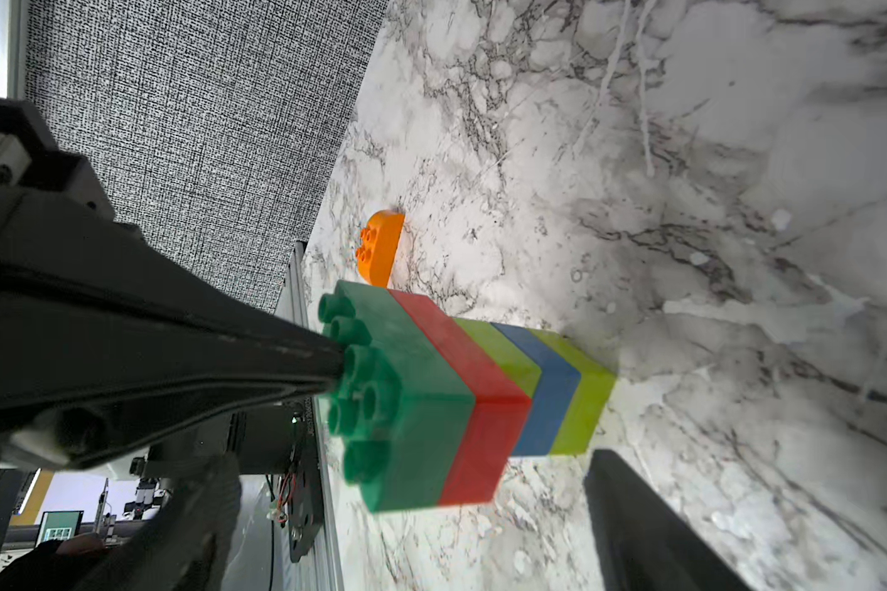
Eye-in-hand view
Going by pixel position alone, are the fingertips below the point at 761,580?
no
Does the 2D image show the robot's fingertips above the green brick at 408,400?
no
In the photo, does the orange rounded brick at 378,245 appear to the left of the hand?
yes
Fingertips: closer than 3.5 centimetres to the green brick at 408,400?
yes
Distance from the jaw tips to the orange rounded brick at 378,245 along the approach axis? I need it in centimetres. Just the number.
24.8
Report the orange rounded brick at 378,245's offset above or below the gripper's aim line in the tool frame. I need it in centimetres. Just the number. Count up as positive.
-7.0
